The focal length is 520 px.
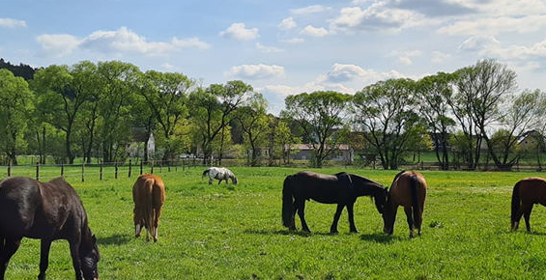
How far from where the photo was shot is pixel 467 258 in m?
9.64

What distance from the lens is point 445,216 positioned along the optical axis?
17.4 m

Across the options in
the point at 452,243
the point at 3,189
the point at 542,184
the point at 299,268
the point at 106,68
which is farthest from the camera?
the point at 106,68

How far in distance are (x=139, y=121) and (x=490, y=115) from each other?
50798 millimetres

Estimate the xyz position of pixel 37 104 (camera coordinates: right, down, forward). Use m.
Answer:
(-29.71, -4.23, 68.65)

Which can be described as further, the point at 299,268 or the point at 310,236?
the point at 310,236

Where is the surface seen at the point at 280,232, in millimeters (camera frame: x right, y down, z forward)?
(239, 2462, 13629)

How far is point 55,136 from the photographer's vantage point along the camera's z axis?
8134cm

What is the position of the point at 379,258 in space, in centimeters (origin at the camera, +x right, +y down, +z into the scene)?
(207, 230, 984)

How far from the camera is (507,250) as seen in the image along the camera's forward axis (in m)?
10.4

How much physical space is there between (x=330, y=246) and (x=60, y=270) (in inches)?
210

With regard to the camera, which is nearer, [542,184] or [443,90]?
[542,184]

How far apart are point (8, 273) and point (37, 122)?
2715 inches

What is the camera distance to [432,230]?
1372 centimetres

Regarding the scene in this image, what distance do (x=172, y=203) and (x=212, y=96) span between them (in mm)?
56390

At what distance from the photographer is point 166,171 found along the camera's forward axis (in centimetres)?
4964

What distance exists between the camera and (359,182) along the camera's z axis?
14064 millimetres

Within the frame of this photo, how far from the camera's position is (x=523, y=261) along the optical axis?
8987 mm

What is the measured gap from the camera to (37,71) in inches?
2734

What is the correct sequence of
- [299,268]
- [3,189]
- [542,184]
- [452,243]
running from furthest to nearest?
[542,184], [452,243], [299,268], [3,189]

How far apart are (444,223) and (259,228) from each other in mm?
5646

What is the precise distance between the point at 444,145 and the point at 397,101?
376 inches

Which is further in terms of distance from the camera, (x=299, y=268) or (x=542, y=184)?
(x=542, y=184)
